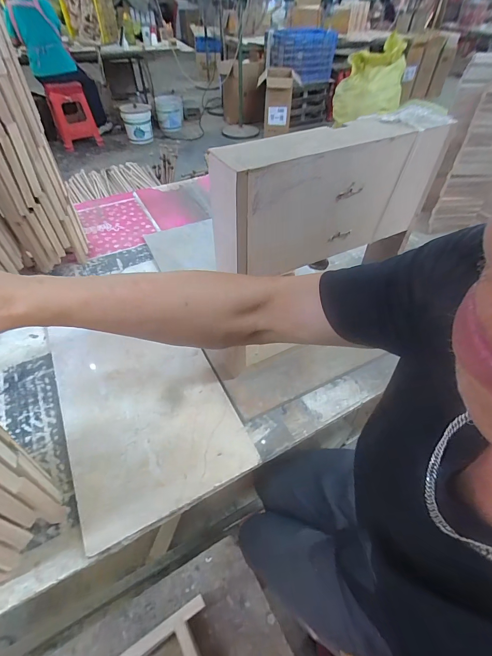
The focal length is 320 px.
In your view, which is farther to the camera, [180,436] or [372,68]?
[372,68]

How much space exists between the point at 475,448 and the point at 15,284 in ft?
1.183

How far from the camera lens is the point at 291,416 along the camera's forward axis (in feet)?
2.097

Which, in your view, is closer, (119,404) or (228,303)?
(228,303)

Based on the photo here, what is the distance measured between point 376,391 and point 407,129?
47.7 centimetres

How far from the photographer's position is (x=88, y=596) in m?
0.873

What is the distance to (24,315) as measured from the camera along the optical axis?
10.47 inches

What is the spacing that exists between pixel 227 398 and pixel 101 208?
35.12 inches

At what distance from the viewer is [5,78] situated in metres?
0.595

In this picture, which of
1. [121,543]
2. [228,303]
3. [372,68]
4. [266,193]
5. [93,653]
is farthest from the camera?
[372,68]

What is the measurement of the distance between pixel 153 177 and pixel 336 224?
1.534m

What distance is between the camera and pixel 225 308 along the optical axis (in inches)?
13.77

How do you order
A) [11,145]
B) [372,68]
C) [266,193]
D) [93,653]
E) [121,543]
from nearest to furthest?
[266,193]
[121,543]
[93,653]
[11,145]
[372,68]

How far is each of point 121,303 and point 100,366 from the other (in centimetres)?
43.4

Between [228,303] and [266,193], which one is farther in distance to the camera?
[266,193]

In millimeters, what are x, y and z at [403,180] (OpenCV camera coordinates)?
(252, -235, 507)

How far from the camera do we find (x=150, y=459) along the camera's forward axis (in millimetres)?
566

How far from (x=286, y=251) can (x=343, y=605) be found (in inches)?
22.22

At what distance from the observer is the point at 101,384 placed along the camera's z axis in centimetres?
66.7

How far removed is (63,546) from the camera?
490 millimetres

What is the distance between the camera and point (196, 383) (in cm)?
68.1

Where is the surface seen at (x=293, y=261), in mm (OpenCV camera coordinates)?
(78, -108, 518)

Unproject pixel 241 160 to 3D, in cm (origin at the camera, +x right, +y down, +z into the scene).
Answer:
(-0.5, -20.9, 39.7)
